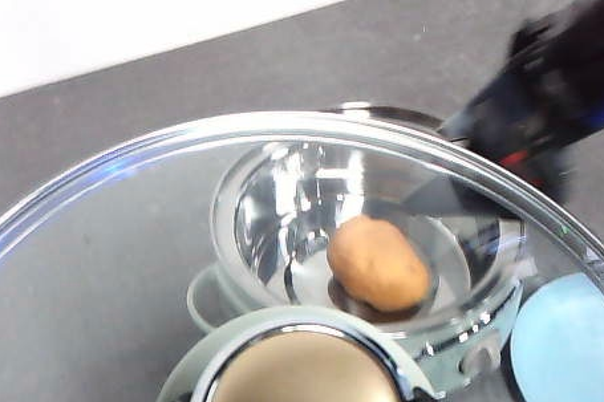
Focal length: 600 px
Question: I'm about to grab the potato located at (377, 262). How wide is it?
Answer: 84 millimeters

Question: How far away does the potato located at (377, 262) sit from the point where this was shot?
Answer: 437 millimeters

